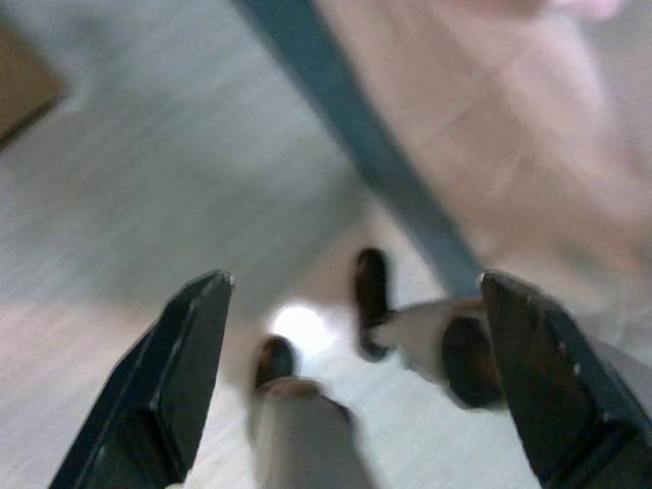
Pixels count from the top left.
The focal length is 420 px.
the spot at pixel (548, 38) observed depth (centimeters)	31.5
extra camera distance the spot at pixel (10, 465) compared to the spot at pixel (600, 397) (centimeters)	54.2
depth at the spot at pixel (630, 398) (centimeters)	6.7
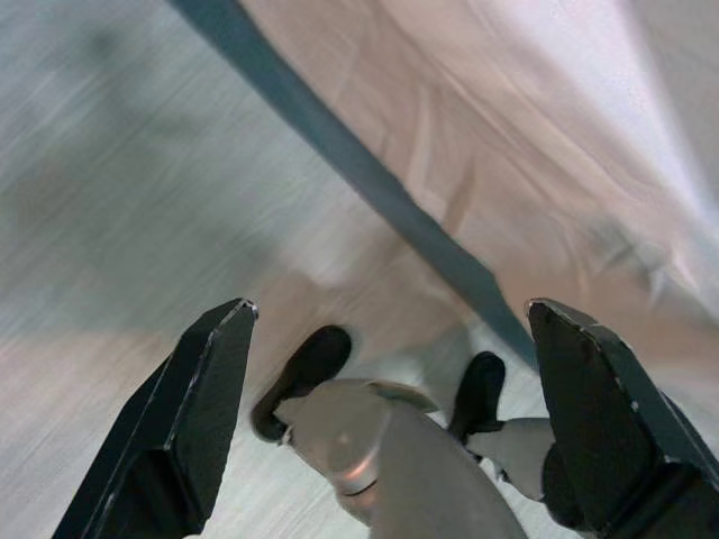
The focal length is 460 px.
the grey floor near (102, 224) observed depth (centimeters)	58.3
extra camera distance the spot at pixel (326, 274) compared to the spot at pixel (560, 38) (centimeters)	39.7
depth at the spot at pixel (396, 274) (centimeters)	66.6
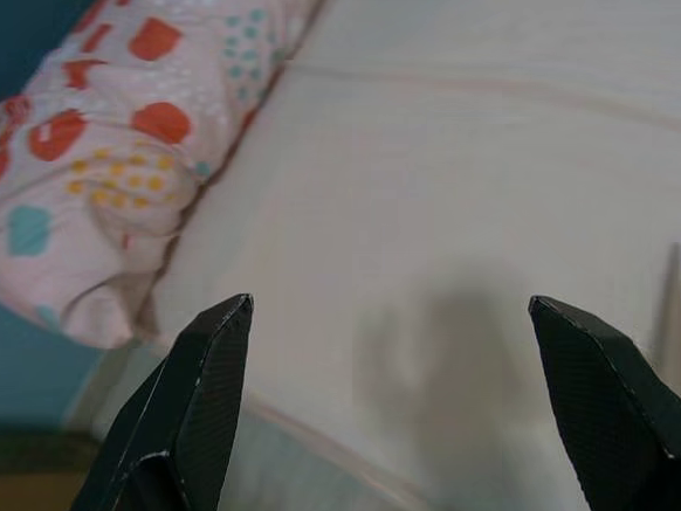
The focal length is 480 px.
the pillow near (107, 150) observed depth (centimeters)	47.4
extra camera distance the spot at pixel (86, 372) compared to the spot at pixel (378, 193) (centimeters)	59.2
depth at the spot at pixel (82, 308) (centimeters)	44.9
